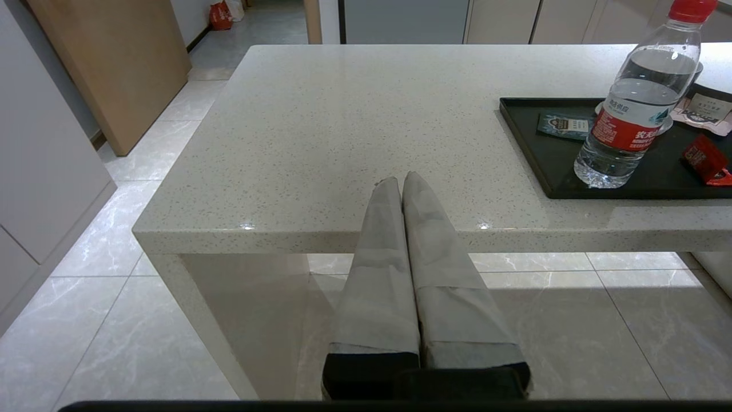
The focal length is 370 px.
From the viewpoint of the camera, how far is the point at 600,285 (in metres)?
1.311

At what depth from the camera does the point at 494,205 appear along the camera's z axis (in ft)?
1.496

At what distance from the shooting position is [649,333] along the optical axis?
1191 mm

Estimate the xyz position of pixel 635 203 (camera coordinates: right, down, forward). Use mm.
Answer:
(333, -11, 455)

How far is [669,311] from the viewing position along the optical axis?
1.237 meters

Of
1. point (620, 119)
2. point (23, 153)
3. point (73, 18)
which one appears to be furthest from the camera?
point (73, 18)

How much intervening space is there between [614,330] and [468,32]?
1425 mm

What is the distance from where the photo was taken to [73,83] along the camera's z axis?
163.9 centimetres

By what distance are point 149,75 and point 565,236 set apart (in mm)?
2309

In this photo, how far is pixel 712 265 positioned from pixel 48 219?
243.3 centimetres

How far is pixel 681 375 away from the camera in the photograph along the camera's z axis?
1104 mm

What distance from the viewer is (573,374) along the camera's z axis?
1109 millimetres

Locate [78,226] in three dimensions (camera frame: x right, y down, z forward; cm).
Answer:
(-116.5, 5.7, 149.6)

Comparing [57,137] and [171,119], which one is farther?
[171,119]

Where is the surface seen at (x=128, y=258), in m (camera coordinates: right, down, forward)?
(-0.914, 0.178, 1.422)

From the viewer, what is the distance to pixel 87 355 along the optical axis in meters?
1.160

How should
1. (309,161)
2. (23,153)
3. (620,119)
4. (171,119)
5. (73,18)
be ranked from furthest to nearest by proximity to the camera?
(171,119)
(73,18)
(23,153)
(309,161)
(620,119)

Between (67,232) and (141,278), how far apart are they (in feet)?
1.282

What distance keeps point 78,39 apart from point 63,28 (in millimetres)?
74

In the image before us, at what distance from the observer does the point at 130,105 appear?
6.222 ft

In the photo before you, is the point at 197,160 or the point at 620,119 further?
the point at 197,160

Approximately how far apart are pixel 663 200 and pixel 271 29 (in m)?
3.270

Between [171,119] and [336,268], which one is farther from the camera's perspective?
[171,119]
